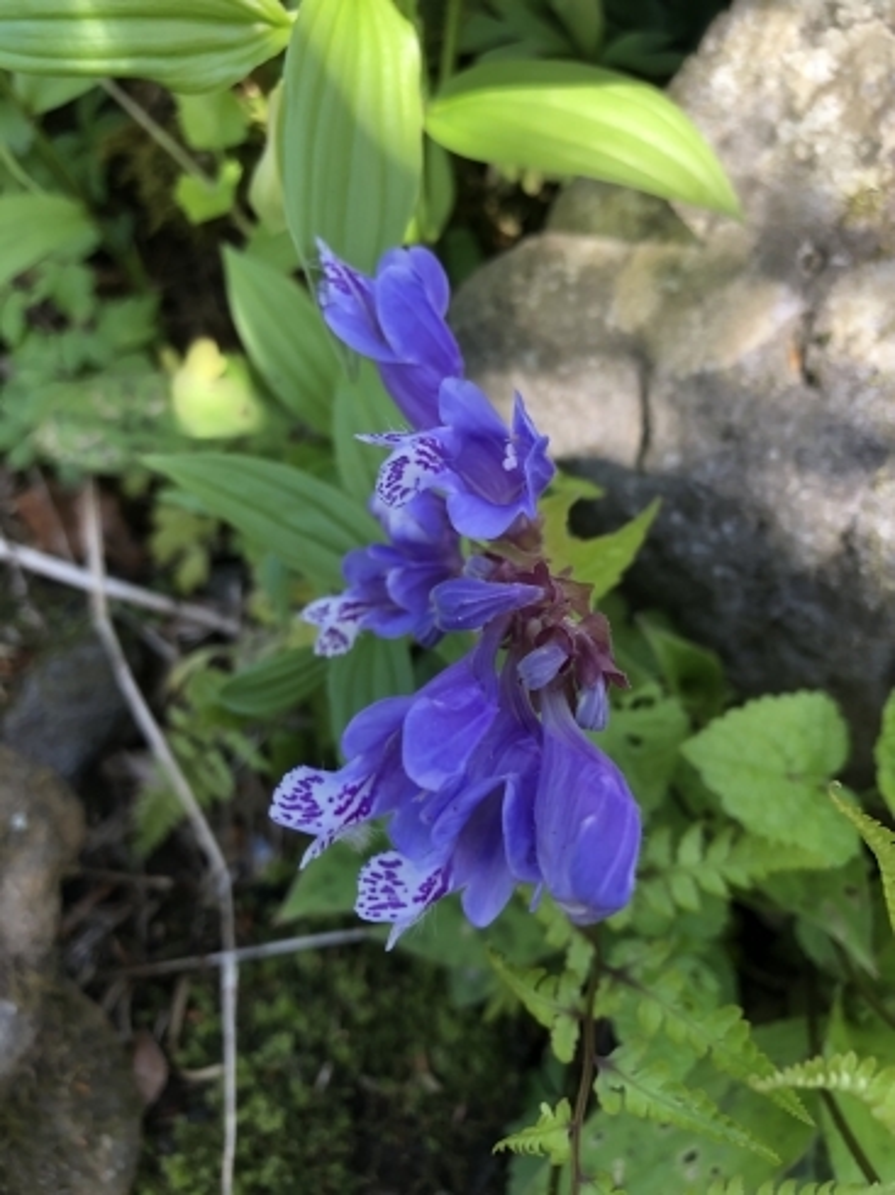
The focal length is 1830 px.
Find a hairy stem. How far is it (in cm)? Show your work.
Pixel: (584, 1079)
Edge pixels: (574, 1193), (596, 954)
Apparent size = sqrt((596 - 574)^2 + (1193 - 954)^2) = 240 px
Actual size: about 4.5 cm
Depth = focal length * actual size / apparent size = 1830 * 4.5 / 240 = 34.3 cm
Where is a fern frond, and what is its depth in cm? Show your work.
Pixel: (698, 1025)
Edge pixels: (615, 971), (813, 1123)
Apparent size = sqrt((813 - 615)^2 + (1123 - 971)^2) = 250 px
Actual size: about 4.7 cm
Depth = focal length * actual size / apparent size = 1830 * 4.7 / 250 = 34.4 cm
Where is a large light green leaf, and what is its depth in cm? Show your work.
Pixel: (579, 130)
Edge pixels: (440, 93), (720, 167)
Apparent size = sqrt((720 - 440)^2 + (167 - 93)^2) = 290 px
Actual size: about 6.2 cm
Depth = focal length * actual size / apparent size = 1830 * 6.2 / 290 = 39.1 cm
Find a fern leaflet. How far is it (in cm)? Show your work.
Pixel: (666, 1101)
Edge pixels: (601, 1069), (779, 1159)
Apparent size = sqrt((779 - 601)^2 + (1159 - 1069)^2) = 199 px
Actual size: about 3.6 cm
Depth = focal length * actual size / apparent size = 1830 * 3.6 / 199 = 33.1 cm
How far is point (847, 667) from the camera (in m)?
0.397
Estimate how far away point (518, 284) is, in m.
0.428
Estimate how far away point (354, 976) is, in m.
0.440
